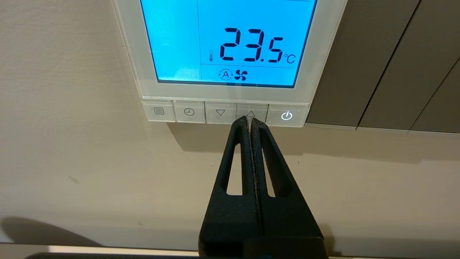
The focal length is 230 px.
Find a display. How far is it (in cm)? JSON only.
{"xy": [227, 42], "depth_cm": 9.7}
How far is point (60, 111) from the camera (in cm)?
14.9
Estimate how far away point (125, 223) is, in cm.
27.0
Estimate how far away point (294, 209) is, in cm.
7.8
